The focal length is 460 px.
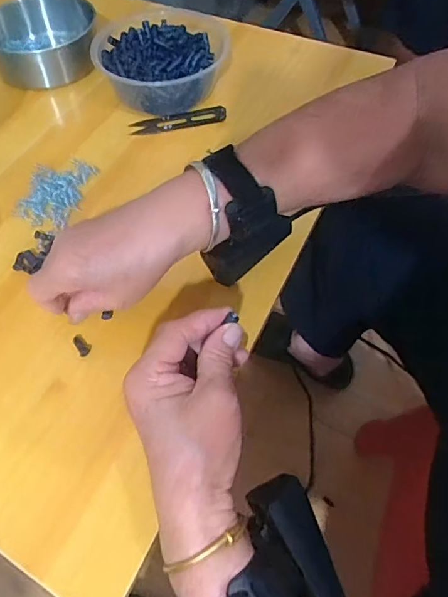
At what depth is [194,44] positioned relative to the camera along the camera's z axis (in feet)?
1.493

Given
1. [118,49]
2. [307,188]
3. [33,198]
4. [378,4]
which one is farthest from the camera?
[378,4]

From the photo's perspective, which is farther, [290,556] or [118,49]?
[118,49]

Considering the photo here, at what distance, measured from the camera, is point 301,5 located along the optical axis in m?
1.019

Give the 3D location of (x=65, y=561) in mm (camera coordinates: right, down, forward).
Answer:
(-92, 146, 273)

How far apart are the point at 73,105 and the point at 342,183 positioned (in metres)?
0.322

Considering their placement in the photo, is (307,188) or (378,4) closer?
(307,188)

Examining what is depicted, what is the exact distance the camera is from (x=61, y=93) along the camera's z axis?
47.9 centimetres

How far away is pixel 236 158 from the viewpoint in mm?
298

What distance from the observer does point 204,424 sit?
249 millimetres

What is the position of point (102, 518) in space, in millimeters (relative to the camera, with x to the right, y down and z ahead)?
(-74, 128, 285)

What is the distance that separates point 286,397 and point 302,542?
1.702 feet

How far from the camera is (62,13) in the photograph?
1.608ft

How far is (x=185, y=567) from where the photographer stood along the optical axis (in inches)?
9.46

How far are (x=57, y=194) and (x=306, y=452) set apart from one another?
56.9 centimetres

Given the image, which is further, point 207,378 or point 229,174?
point 229,174

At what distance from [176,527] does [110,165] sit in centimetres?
31.8

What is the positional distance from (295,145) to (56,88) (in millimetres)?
327

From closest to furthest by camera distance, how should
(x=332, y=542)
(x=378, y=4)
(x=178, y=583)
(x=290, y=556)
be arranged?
(x=178, y=583)
(x=290, y=556)
(x=332, y=542)
(x=378, y=4)

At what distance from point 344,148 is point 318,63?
0.283 m

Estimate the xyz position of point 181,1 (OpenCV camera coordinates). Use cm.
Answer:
(-9.4, -63.6, 91.1)

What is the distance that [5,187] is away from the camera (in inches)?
16.10

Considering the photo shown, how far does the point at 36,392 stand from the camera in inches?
12.55
